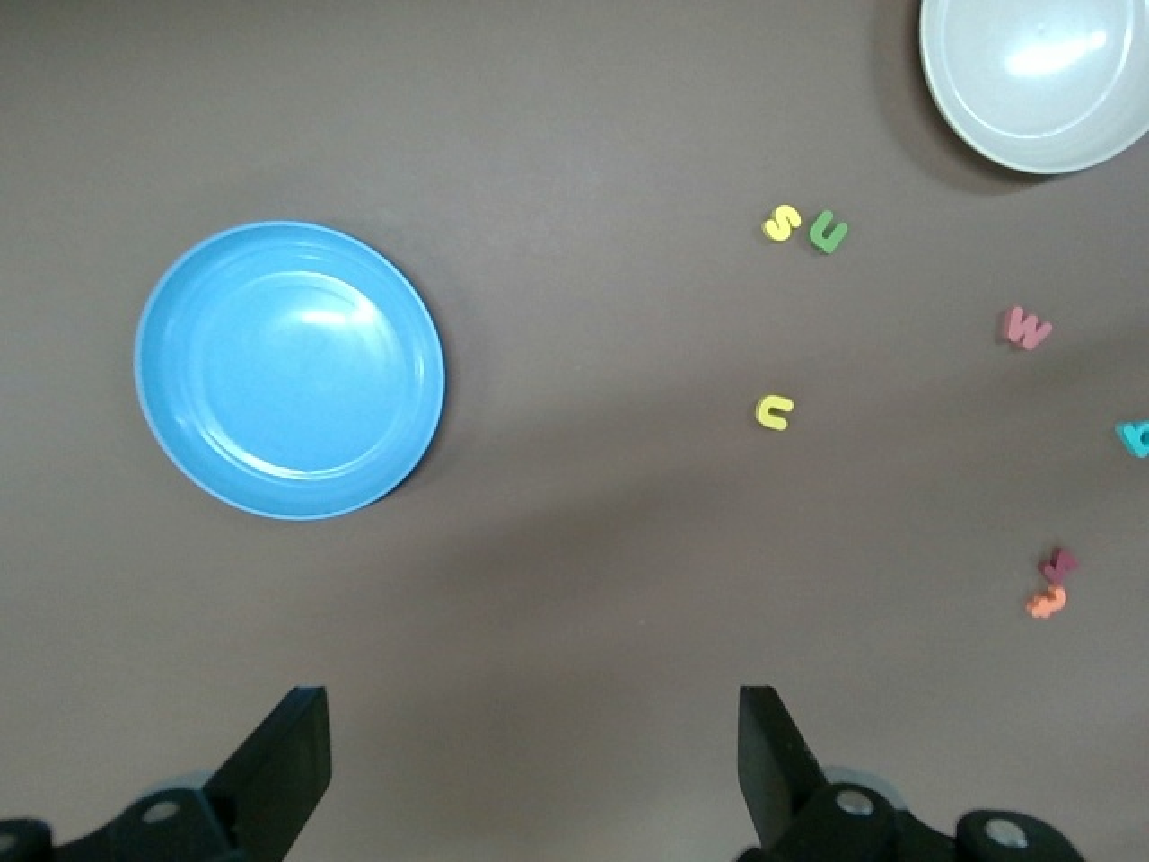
Prompt: Distance of the blue plate at x=289, y=351 from the lens in meters? Leave out the unit.
Response: 0.472

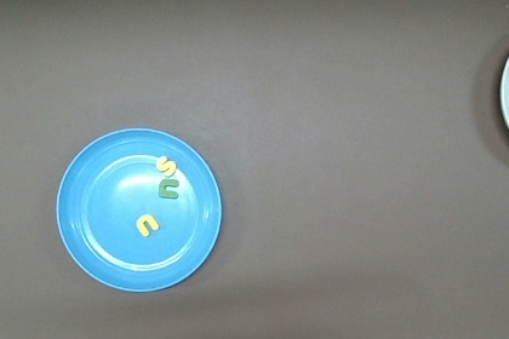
Prompt: Distance of the blue plate at x=138, y=217 from the lens in meters? Leave out the unit.
Response: 0.584

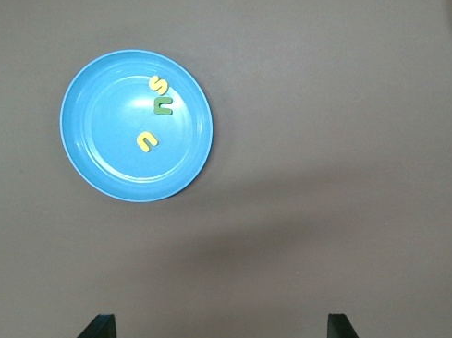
Prompt: Distance of the blue plate at x=137, y=119 from the lens in meters? Leave out the unit.
Response: 0.483

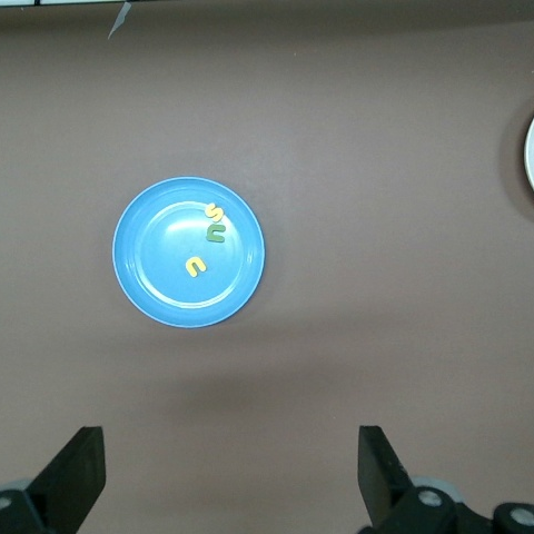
Prompt: Distance of the blue plate at x=188, y=241 from the lens in meters? Leave out the unit.
Response: 0.580

